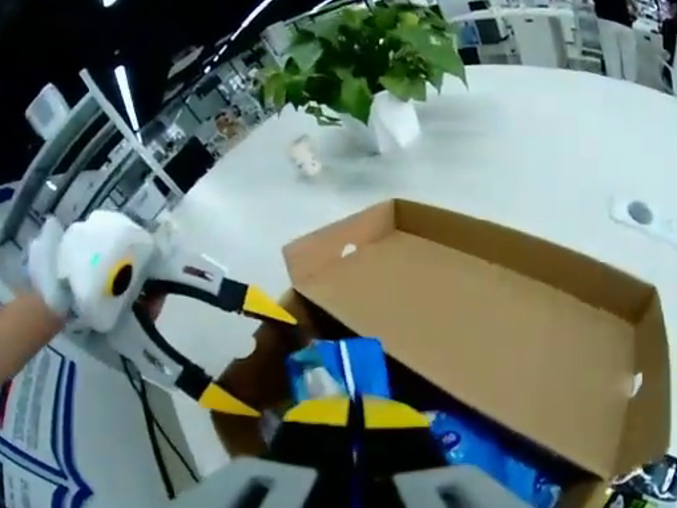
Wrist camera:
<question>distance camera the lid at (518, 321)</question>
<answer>Maybe 17.8 centimetres.</answer>
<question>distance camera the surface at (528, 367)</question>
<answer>Maybe 13.7 centimetres.</answer>
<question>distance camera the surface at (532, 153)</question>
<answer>Maybe 34.0 centimetres.</answer>
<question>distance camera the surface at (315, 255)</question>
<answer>Maybe 27.8 centimetres.</answer>
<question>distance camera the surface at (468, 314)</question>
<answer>Maybe 19.5 centimetres.</answer>
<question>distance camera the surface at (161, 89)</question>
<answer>Maybe 439.7 centimetres.</answer>
